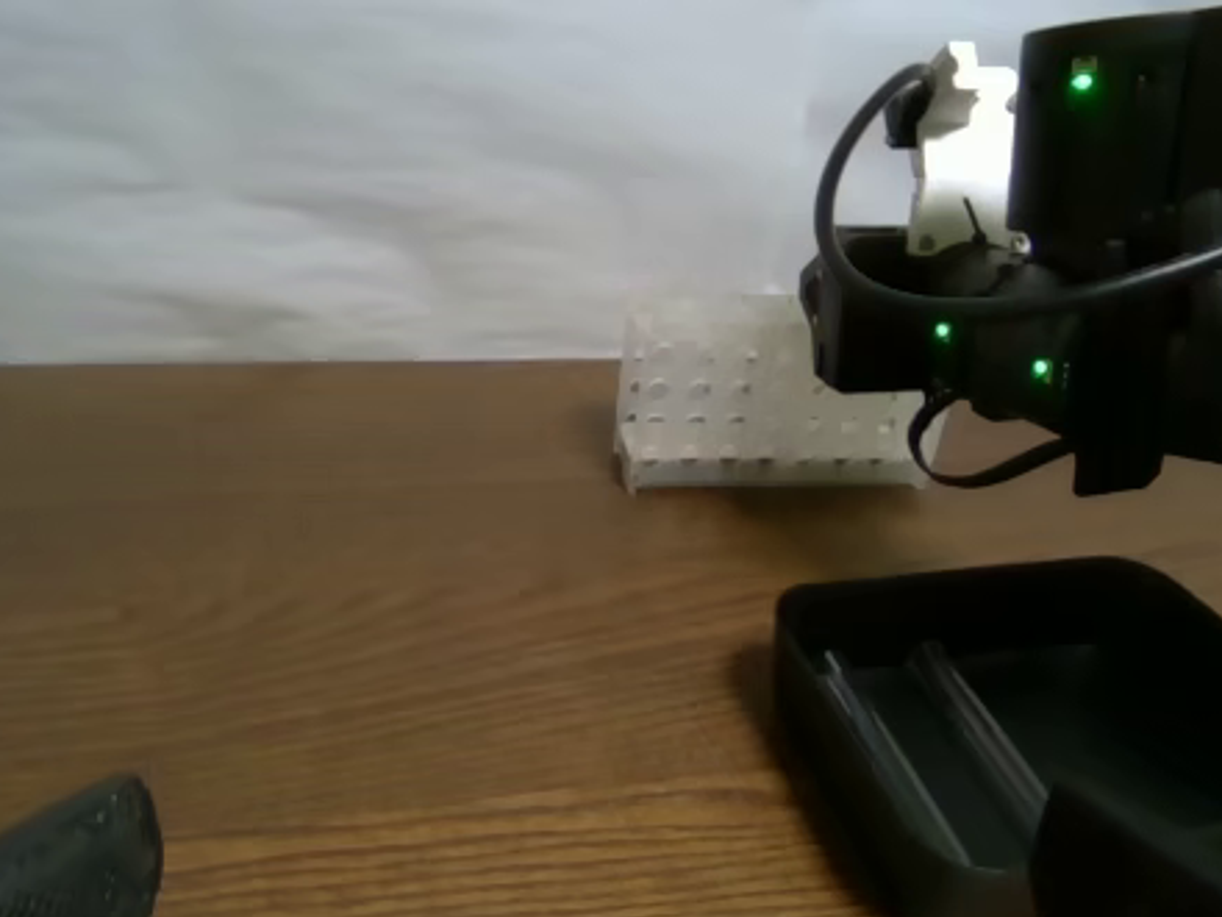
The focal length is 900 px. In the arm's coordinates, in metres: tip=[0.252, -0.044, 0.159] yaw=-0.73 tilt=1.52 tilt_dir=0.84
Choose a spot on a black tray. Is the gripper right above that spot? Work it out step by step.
Black tray: pixel (1081, 729)
Where the gripper would land: below the image
Gap right in the image ≈ 0.197 m
Gap up in the image ≈ 0.214 m
Image right, in the arm's axes = (cos(yaw), sin(yaw)) = (cos(-0.73), sin(-0.73)) = (0.745, -0.667)
Image up, in the arm's axes = (-sin(yaw), cos(yaw)) = (0.667, 0.745)
Move = gap right × image right + gap up × image up = 0.197 × (0.745, -0.667) + 0.214 × (0.667, 0.745) = (0.290, 0.028) m
Target = tip + move = (0.252, -0.044) + (0.290, 0.028) = (0.542, -0.016) m
Distance to move = √(0.290² + 0.028²) = 0.291 m
Lined up (within 0.02 m)? 0.291 ≥ 0.02, so no
